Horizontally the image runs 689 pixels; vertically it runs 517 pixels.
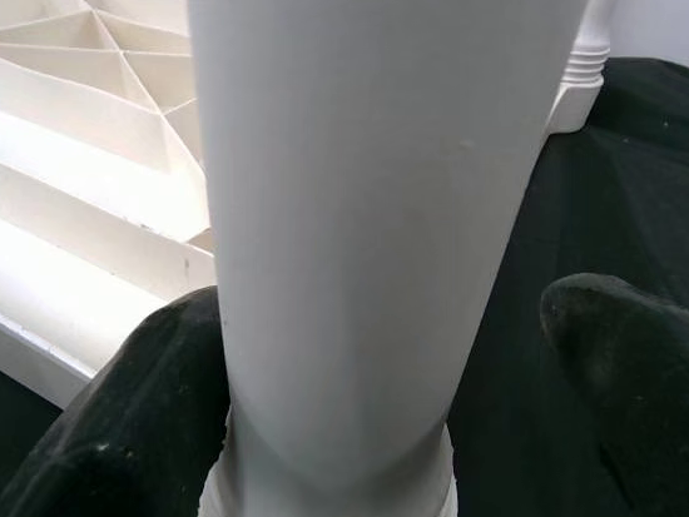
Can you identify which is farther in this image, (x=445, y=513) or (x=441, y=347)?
(x=445, y=513)

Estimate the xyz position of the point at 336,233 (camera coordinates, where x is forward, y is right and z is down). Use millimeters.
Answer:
(53, -1, -3)

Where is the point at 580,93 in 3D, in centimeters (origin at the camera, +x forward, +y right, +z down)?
(33.5, 15.9, -11.1)

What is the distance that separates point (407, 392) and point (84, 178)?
0.223 m

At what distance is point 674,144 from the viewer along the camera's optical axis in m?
0.352

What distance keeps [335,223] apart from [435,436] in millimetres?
43

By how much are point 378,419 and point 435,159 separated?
0.035 metres

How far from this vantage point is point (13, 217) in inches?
7.91

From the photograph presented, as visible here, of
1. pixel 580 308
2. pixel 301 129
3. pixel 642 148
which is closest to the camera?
pixel 301 129

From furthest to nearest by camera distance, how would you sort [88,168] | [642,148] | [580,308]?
[642,148], [88,168], [580,308]

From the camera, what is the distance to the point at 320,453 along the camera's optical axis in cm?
6.9

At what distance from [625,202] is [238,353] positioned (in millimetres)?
284

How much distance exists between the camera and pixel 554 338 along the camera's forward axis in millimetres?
91

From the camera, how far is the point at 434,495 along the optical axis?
0.085 metres

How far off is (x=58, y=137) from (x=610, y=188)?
12.21 inches

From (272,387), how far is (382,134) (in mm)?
35

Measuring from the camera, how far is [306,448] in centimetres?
6.8

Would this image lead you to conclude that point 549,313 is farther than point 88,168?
No

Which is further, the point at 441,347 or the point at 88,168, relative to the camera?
the point at 88,168

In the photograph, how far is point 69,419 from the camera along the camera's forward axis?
59 millimetres

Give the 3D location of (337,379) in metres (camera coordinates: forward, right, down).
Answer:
(0.062, -0.001, 0.015)

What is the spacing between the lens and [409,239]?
5.4 cm

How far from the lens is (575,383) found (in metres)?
0.085
